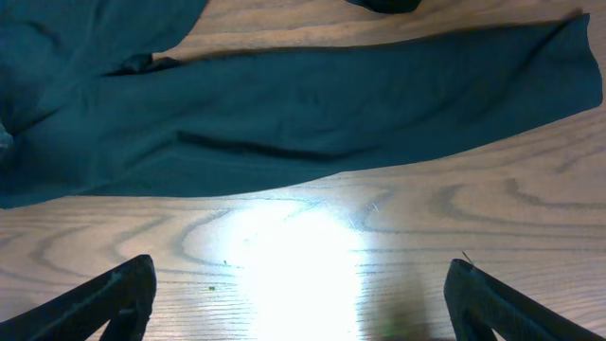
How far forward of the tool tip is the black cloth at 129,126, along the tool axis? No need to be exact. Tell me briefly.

It's 0.29m.

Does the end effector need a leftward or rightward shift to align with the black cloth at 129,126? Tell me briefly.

It's left for the black cloth at 129,126.

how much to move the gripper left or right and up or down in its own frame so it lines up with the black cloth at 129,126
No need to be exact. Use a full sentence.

It's 0.21m to the left and 0.04m down in the gripper's frame.

